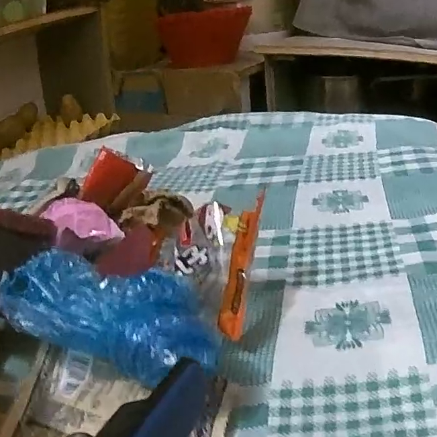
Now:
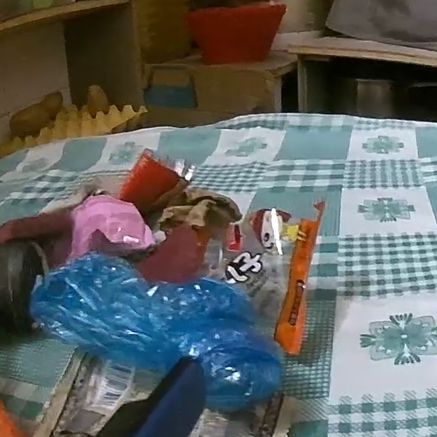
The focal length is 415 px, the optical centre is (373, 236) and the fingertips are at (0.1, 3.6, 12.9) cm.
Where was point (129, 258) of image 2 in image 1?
[91, 255]
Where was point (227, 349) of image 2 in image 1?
[165, 334]
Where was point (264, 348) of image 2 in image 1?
[204, 334]
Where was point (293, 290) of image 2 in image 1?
[234, 280]
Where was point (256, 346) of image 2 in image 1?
[194, 331]
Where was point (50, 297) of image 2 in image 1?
[14, 291]
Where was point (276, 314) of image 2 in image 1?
[218, 303]
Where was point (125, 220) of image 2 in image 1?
[91, 217]
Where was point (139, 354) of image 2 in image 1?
[93, 343]
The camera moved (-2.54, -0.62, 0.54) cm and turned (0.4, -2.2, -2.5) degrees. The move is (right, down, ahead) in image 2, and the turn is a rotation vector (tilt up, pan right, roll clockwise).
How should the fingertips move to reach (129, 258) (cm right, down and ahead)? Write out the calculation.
In image 1: (91, 255)
Lens distortion: too large to triangulate
Depth ~ 25.0 cm
Right of the camera ~ -16.8 cm
Down from the camera ~ 1.5 cm
From the fingertips = (right, down, depth) - fingertips = (-16.8, 1.5, 25.0) - (0.1, 3.6, 12.9) = (-16.9, -2.1, 12.1) cm
Between the fingers? no
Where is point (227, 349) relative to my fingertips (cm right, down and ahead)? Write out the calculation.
In image 1: (165, 334)
Lens distortion: too large to triangulate
Depth ~ 14.9 cm
Right of the camera ~ -5.6 cm
Down from the camera ~ 4.4 cm
From the fingertips = (right, down, depth) - fingertips = (-5.6, 4.4, 14.9) - (0.1, 3.6, 12.9) = (-5.7, 0.8, 2.0) cm
Between the fingers? no
